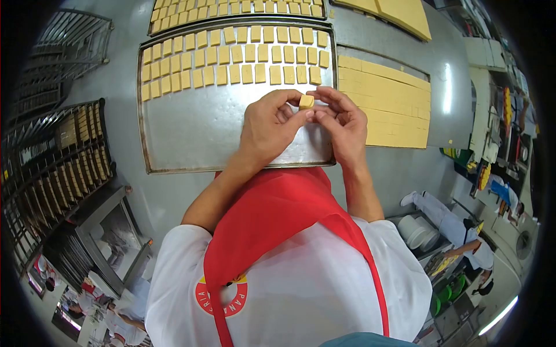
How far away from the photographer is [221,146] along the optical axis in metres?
0.36

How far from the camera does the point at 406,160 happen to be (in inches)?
53.02

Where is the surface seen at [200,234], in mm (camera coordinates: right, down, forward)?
(-128, 99, 291)

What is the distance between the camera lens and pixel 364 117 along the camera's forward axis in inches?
9.76

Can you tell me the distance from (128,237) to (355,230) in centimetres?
198.0

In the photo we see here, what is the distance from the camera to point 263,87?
31.6cm

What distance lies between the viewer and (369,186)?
0.30 m

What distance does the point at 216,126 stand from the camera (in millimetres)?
341

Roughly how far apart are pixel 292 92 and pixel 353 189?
216 mm

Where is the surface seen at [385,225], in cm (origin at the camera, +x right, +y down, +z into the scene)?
(24.6, 10.0, 32.2)

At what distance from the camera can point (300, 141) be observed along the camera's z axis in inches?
14.49

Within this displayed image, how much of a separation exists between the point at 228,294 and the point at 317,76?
38.9cm

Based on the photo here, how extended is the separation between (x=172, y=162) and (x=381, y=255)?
1.468ft

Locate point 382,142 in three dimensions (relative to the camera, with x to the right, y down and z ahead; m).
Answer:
(0.361, -0.122, 0.496)

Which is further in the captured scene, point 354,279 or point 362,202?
point 362,202

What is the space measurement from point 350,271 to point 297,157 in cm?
25.9

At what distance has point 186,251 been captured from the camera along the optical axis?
0.23 meters

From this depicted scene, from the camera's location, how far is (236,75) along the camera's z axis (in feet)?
0.97

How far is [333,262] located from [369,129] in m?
0.44
